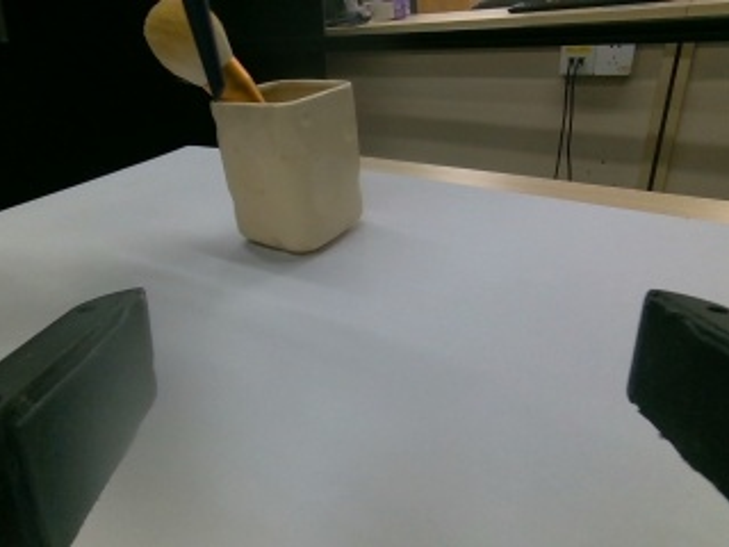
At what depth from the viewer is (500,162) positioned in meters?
1.53

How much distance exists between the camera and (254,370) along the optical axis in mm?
251

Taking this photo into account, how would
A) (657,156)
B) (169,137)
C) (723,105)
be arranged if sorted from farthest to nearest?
(657,156), (723,105), (169,137)

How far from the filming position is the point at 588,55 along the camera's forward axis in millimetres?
1268

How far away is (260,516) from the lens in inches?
7.07

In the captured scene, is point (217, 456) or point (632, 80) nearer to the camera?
point (217, 456)

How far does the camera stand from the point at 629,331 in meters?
0.26

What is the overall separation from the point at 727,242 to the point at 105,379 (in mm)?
374

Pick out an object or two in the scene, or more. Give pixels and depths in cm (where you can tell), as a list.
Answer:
- cup (290,165): 32.0 cm
- dark handle (203,44)

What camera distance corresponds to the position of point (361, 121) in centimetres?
171.2

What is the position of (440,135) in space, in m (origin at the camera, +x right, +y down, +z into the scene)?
(0.241, -0.439, 1.585)

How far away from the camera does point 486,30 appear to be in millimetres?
1082

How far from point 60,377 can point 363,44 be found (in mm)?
1382

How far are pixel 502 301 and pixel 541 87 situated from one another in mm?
1269

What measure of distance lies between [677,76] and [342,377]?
1.35m

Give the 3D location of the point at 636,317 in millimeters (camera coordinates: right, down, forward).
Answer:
(143, 23, 265)

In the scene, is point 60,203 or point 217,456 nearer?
point 217,456

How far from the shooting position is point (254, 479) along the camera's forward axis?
0.635ft
